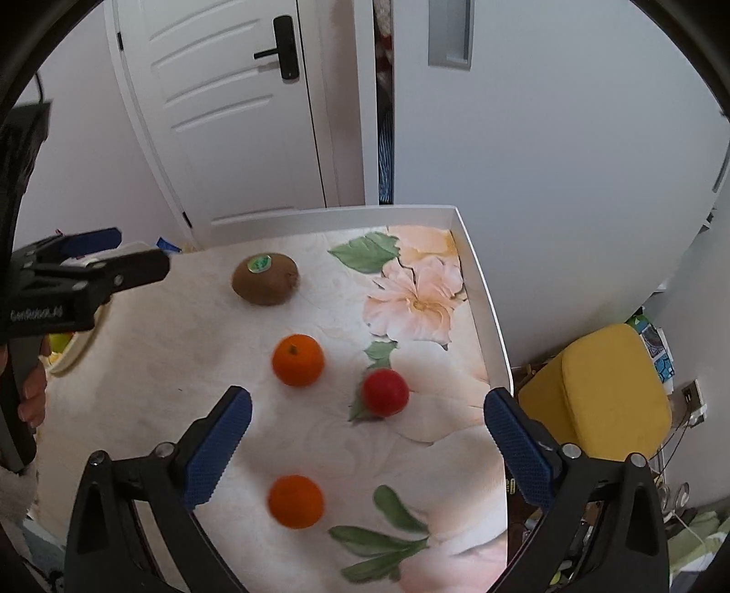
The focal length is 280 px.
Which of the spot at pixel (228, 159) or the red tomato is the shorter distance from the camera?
Closer: the red tomato
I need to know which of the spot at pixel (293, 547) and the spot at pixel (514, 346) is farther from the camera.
The spot at pixel (514, 346), by depth.
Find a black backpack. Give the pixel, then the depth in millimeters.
I don't see any black backpack in this image.
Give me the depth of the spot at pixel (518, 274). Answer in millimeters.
Looks like 465mm.
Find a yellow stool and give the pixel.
(598, 392)
